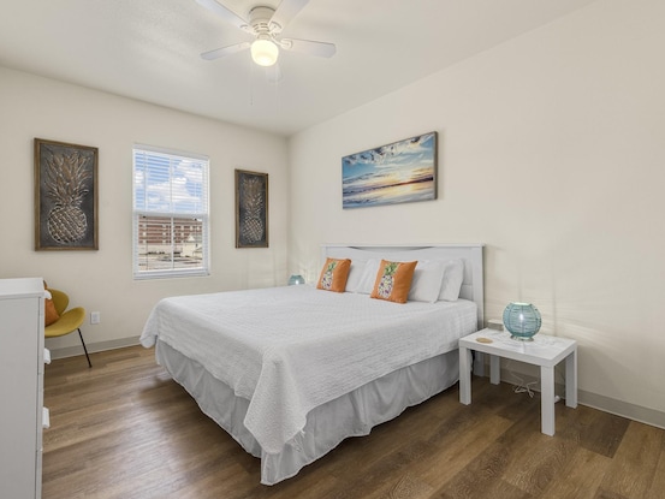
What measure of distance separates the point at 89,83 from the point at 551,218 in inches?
169

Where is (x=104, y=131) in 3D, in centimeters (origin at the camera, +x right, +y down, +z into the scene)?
(-240, -124, 344)

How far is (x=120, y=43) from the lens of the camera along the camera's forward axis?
8.52 ft

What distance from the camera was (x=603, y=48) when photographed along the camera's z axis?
2377 mm

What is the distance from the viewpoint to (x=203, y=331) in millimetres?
2159

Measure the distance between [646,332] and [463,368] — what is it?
1.11m

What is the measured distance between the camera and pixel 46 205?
10.2 ft

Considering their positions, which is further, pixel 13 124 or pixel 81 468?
pixel 13 124

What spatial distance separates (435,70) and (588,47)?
1154mm

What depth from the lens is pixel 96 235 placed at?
340 cm

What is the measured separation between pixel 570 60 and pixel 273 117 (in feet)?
9.88

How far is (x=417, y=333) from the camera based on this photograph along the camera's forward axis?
2337 mm

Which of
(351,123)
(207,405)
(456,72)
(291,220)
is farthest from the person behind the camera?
(291,220)

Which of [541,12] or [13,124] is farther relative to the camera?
[13,124]

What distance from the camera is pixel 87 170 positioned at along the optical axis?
3.33 meters

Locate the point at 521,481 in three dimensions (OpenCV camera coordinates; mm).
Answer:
(890, 1100, 1682)

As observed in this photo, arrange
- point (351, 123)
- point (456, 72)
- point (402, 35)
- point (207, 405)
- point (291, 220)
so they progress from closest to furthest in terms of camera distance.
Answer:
point (207, 405), point (402, 35), point (456, 72), point (351, 123), point (291, 220)

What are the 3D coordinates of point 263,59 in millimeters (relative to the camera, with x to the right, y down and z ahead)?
(-475, -1305, 2315)

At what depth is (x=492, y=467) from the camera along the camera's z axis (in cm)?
179

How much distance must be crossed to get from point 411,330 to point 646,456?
1.32 m

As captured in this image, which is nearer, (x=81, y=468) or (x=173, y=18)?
(x=81, y=468)

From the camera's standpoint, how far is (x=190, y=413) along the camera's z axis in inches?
88.7

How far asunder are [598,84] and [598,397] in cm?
212
